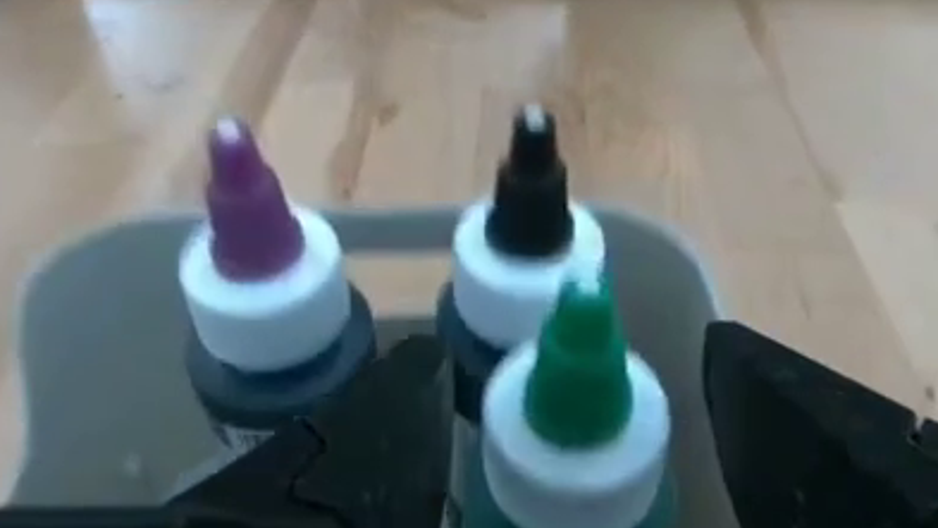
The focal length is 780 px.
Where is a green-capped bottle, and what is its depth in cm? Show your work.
Pixel: (569, 481)
Endpoints: (476, 461), (664, 461)
Size in the image = 664 - 476 = 188 px
Real size ≈ 2.7 cm
Distance from the camera = focal length * real size / size in the image = 780 * 2.7 / 188 = 11.2 cm
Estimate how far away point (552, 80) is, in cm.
36.6
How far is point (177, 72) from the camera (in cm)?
36.6
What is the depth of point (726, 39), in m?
0.40
